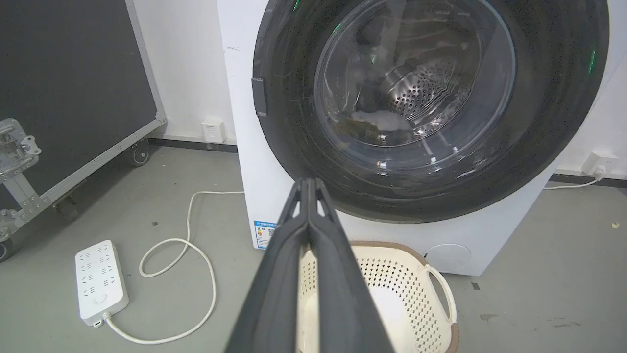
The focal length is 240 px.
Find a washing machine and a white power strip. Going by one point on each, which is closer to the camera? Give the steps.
Washing machine: pixel (410, 99), depth ≈ 43.0 cm
White power strip: pixel (103, 297), depth ≈ 55.6 cm
Comparison: 43.0 < 55.6
Closer: washing machine
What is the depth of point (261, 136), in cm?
46.9
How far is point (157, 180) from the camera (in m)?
1.006
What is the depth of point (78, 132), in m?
0.732
